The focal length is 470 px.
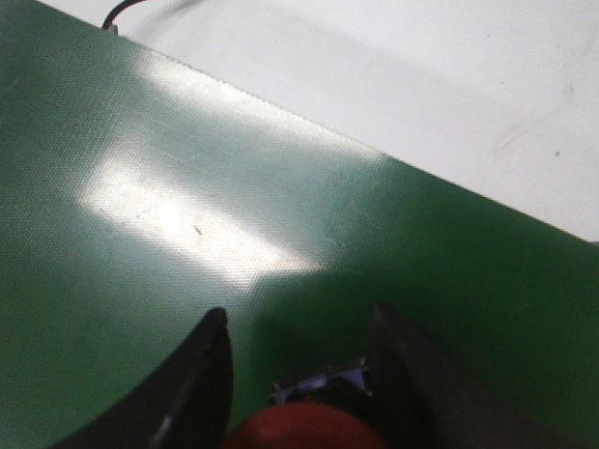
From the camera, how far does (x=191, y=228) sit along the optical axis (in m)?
0.163

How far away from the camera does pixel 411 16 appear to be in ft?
0.831

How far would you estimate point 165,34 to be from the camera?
0.253m

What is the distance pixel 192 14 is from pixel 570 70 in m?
0.200

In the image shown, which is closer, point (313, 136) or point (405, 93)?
point (313, 136)

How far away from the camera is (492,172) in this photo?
241 millimetres

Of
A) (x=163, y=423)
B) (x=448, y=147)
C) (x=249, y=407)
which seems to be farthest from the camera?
(x=448, y=147)

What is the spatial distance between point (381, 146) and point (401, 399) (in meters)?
0.172

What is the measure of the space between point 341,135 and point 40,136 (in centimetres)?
10.7

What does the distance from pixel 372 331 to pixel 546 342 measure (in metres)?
0.079

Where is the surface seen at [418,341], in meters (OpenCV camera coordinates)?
(0.023, 0.023, 0.093)

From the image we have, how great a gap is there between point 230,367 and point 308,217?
0.220 feet

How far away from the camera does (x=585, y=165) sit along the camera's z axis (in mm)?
241

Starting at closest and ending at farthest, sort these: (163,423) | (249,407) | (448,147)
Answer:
(163,423) < (249,407) < (448,147)

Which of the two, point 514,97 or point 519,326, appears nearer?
point 519,326

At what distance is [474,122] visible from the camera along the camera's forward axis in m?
0.245

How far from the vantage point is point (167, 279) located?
0.161 meters

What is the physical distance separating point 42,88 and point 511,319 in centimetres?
18.1

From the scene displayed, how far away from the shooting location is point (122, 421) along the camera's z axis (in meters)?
0.070

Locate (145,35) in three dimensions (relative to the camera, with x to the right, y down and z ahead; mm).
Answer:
(-82, -101, 253)

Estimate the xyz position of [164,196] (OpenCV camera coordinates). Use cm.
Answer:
(-4.7, -1.0, 16.5)

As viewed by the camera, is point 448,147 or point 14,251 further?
point 448,147

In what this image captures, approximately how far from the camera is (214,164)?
166 millimetres
